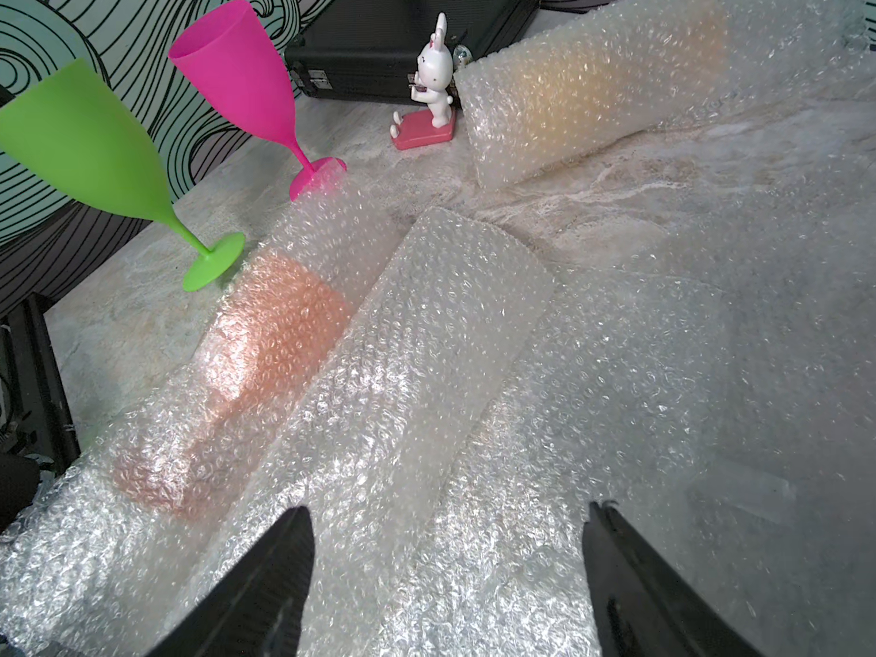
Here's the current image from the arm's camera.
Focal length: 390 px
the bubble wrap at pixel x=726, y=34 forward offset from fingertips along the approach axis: 304 mm
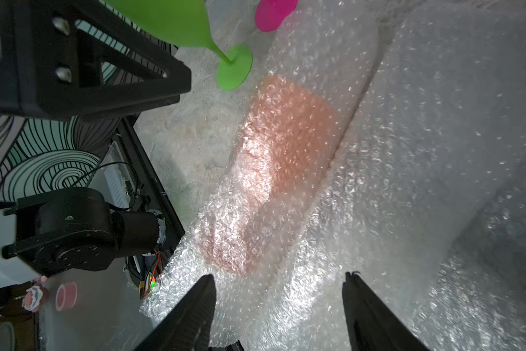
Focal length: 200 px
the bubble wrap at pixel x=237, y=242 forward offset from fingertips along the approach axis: 78 mm
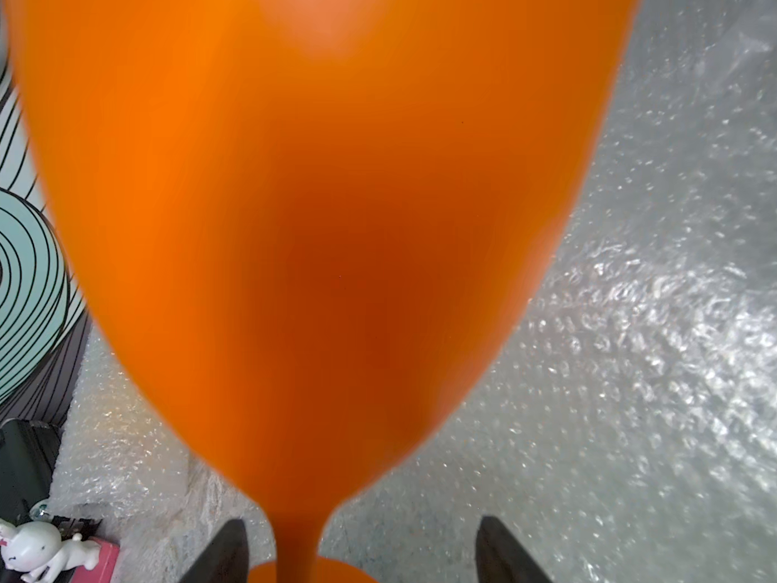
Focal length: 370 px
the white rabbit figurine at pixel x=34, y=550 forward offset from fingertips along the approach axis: 133 mm
